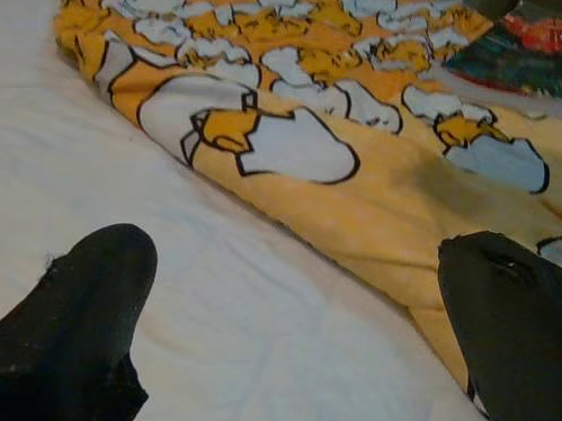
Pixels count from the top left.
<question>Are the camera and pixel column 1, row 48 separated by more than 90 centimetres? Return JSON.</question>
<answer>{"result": false}</answer>
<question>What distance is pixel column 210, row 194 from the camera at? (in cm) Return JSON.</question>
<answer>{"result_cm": 45.3}</answer>
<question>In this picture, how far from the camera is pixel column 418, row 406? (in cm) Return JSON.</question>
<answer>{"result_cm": 32.4}</answer>
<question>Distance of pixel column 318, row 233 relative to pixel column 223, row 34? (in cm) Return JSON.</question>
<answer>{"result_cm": 51.2}</answer>
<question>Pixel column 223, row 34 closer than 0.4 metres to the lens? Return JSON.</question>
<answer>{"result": false}</answer>
